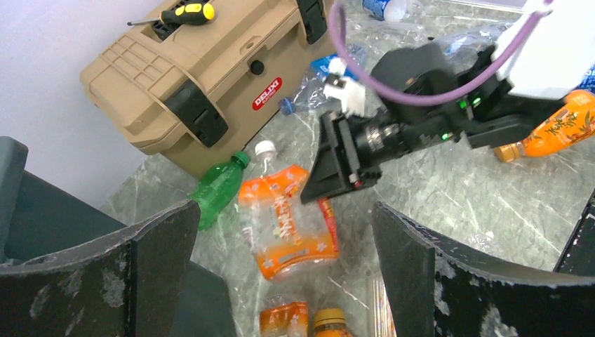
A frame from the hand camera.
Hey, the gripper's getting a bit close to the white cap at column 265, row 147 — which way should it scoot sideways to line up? left
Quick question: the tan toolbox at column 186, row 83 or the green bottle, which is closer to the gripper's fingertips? the tan toolbox
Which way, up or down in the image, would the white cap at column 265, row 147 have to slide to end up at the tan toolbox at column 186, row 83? up
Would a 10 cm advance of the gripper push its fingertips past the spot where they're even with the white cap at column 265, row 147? no
